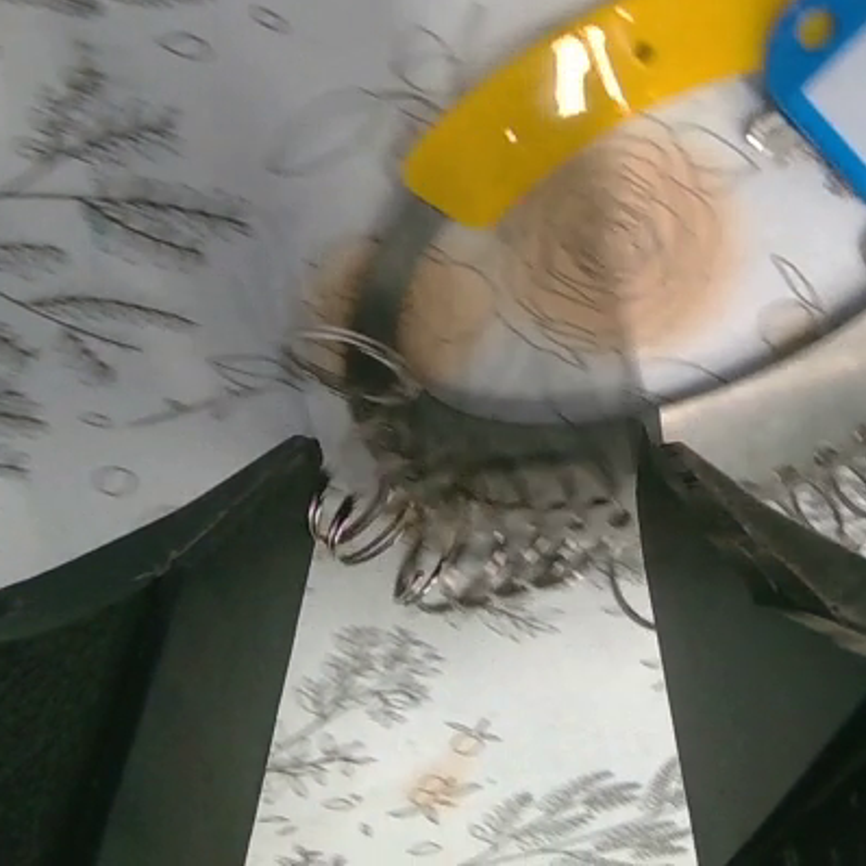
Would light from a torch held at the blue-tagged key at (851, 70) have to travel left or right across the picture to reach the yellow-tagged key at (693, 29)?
left
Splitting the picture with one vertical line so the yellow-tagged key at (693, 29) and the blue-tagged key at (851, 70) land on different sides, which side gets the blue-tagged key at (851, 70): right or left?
right
